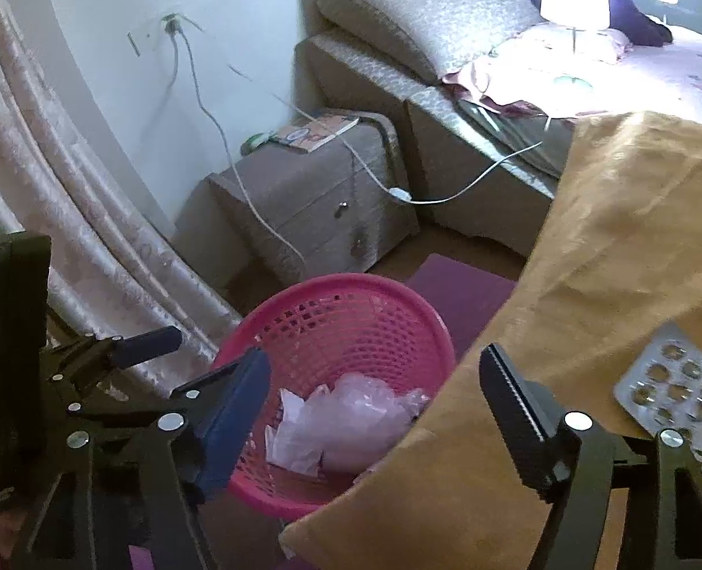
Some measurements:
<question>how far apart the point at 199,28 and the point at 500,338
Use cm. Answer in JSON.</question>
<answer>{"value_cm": 110.1}</answer>
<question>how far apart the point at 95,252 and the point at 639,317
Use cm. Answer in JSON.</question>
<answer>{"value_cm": 68.0}</answer>
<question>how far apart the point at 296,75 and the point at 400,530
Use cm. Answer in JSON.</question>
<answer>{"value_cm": 120.6}</answer>
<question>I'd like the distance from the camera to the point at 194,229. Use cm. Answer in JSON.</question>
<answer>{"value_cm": 105.5}</answer>
